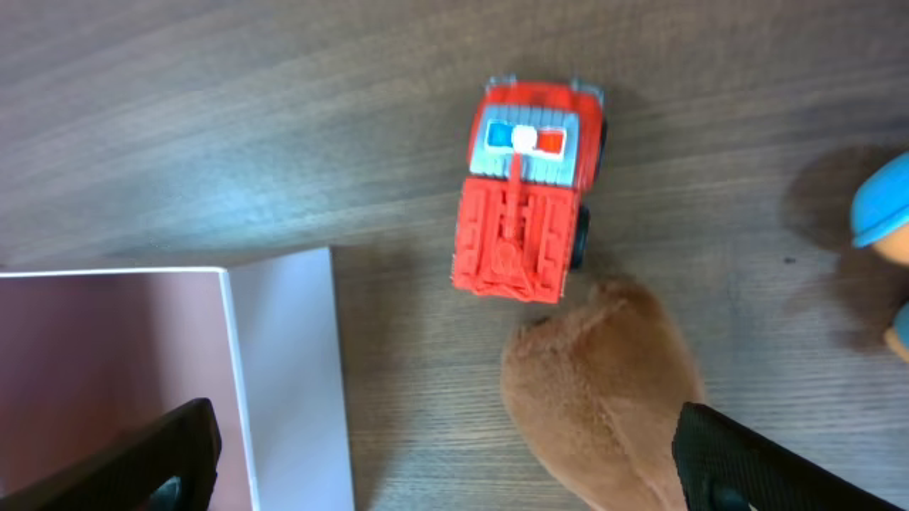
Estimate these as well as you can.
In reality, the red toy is 0.045 meters wide.
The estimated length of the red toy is 0.092 meters.
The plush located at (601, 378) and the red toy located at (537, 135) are 0.095 meters apart.
